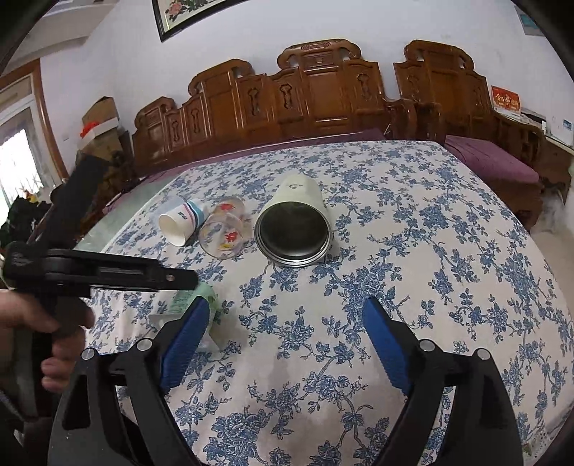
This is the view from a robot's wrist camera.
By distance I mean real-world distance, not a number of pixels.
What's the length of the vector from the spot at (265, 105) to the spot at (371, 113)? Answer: ~669 mm
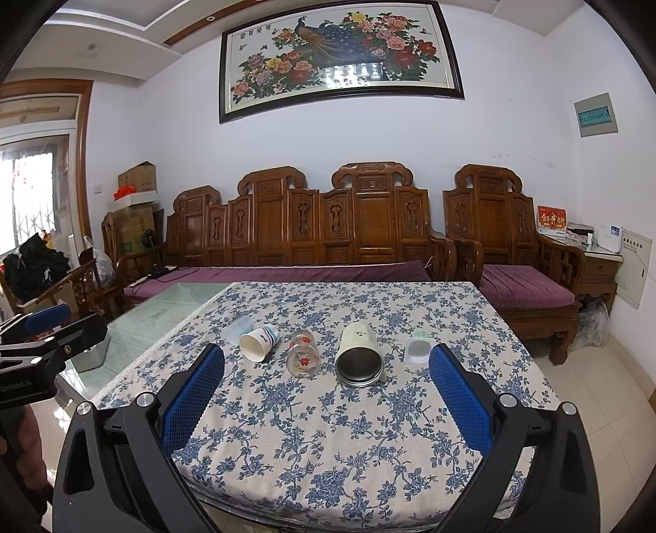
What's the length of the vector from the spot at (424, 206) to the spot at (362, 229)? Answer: ~428 mm
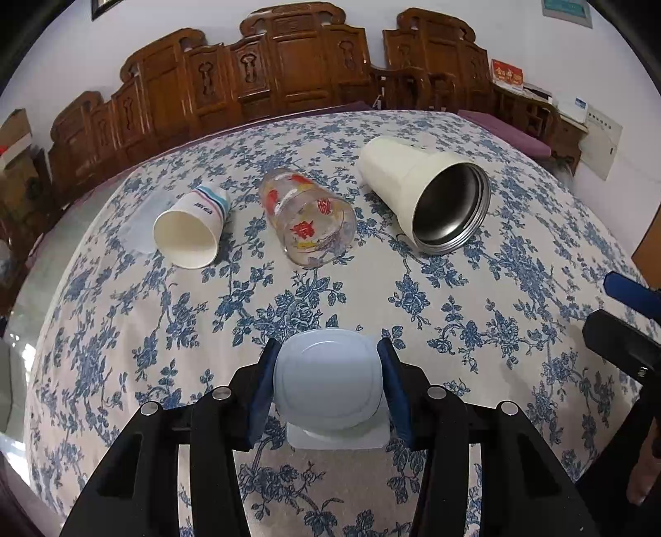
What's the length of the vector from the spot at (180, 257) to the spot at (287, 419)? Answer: ~211 mm
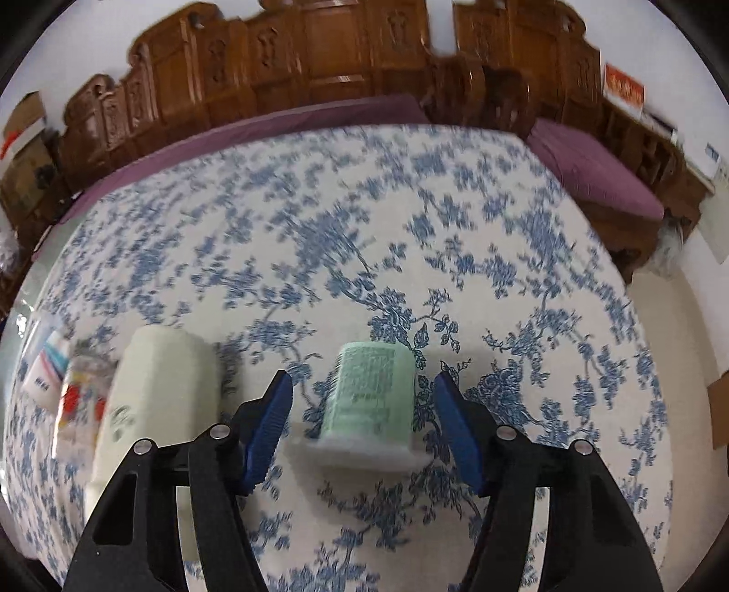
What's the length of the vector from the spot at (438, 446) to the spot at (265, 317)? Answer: ~160 mm
